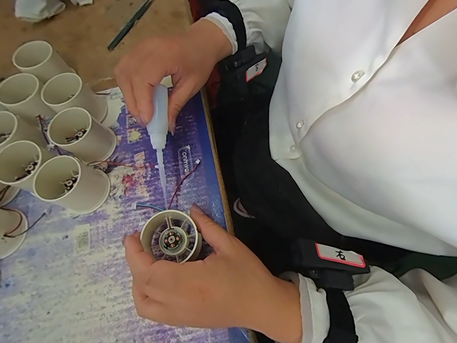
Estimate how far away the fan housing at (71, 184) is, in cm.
26.4
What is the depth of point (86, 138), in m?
0.260
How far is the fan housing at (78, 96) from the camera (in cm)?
30.6
